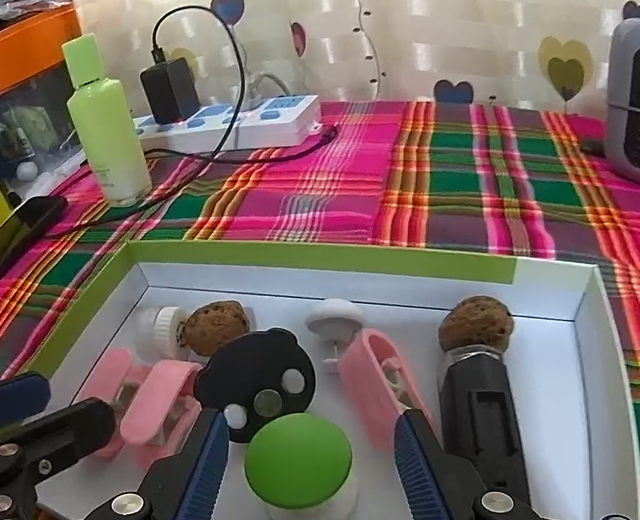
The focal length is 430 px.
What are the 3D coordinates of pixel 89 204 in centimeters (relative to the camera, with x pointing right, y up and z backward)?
(-21.8, 5.8, -36.7)

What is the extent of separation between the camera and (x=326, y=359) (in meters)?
0.185

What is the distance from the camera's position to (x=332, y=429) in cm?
12.6

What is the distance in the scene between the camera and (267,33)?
0.482 meters

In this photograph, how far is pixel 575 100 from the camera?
404mm

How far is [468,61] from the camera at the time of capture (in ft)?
1.382

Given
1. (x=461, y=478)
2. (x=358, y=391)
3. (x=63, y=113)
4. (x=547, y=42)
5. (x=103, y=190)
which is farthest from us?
(x=63, y=113)

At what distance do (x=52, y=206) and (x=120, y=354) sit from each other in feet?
0.837

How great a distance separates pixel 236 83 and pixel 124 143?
258 mm

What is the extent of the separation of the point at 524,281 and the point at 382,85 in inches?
14.21

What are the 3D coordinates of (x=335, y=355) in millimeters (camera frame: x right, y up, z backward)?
(7, -41, -183)

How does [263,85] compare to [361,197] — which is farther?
[263,85]

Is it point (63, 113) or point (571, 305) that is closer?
point (571, 305)

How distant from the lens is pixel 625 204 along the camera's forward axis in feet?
0.831

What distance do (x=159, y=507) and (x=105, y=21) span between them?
1.970ft

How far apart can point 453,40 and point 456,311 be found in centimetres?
37.3

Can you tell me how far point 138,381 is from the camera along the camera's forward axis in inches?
6.51

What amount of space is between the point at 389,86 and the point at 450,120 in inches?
4.15

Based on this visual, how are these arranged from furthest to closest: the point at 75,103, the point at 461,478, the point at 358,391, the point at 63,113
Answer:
the point at 63,113 → the point at 75,103 → the point at 358,391 → the point at 461,478

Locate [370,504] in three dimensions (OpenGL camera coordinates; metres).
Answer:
(0.018, -0.085, -0.133)

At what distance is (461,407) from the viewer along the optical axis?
0.136 metres

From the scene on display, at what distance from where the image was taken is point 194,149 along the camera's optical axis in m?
0.403

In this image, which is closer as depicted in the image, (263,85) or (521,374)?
(521,374)
